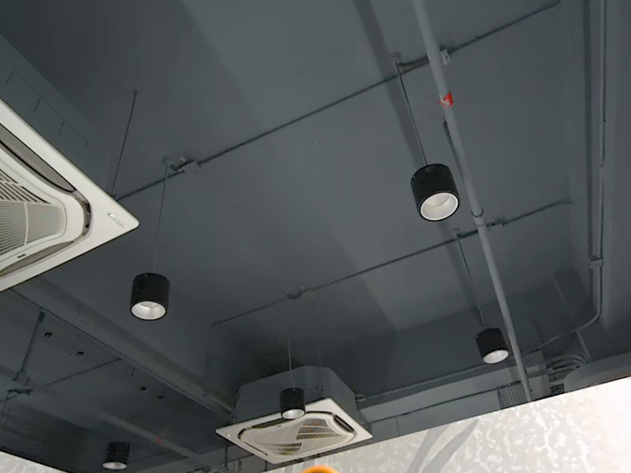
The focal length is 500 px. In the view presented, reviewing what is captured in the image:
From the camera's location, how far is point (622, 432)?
62.7 cm

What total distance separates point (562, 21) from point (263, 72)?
152.5 cm

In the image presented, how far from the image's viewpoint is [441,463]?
70.0 centimetres

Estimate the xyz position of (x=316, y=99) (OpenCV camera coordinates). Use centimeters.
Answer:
(1.0, -68.9, 268.7)

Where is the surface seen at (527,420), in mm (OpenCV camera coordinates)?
(294, 239, 681)

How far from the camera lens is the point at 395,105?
2736mm

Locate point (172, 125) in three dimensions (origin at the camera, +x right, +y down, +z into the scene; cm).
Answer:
(-77.9, -56.9, 273.9)

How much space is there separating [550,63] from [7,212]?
2636mm

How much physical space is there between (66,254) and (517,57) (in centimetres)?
236.3

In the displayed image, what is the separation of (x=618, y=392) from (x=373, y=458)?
1.144 ft

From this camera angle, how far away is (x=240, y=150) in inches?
113.54

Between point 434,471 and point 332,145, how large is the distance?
7.705ft

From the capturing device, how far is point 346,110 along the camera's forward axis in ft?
8.982

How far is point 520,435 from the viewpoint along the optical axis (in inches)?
26.56

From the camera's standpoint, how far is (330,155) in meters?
2.950

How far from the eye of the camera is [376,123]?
9.227 ft

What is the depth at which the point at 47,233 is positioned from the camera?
6.580 feet
